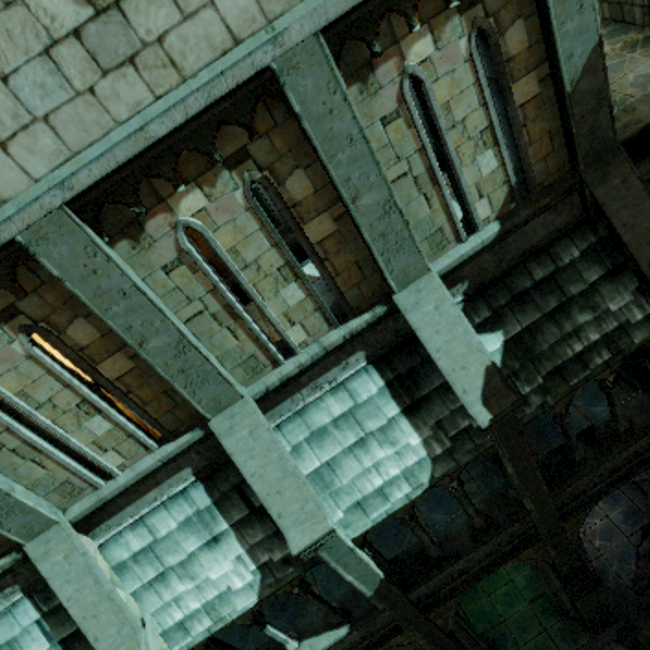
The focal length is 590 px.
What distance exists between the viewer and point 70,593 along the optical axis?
8.45 m

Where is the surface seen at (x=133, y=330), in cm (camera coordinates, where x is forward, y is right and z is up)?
(749, -230, -12)

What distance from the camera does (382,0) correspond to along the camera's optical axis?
6729 millimetres

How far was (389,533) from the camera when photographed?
1231cm

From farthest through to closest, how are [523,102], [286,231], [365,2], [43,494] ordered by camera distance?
1. [286,231]
2. [43,494]
3. [523,102]
4. [365,2]

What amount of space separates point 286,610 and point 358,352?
672 centimetres

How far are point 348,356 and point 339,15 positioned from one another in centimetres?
440

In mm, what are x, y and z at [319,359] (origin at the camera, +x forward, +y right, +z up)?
(8744, -46, -565)

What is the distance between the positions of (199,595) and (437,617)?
17.2 feet

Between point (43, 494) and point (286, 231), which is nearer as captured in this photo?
point (43, 494)

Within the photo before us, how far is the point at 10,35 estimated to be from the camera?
19.2 ft

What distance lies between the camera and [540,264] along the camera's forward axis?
8913 millimetres

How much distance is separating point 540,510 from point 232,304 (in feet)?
21.8

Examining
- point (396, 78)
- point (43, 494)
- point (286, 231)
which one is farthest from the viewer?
point (286, 231)

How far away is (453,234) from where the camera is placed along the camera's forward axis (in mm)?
8559

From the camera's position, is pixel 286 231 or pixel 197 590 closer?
pixel 197 590

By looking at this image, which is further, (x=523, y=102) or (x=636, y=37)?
(x=636, y=37)

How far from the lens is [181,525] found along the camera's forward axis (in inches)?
355

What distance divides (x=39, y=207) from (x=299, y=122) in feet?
9.49

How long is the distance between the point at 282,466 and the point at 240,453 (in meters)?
0.63

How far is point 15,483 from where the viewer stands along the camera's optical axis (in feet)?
27.2

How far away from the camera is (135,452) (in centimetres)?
868

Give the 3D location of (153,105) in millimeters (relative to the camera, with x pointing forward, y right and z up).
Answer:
(6475, -1688, 2159)
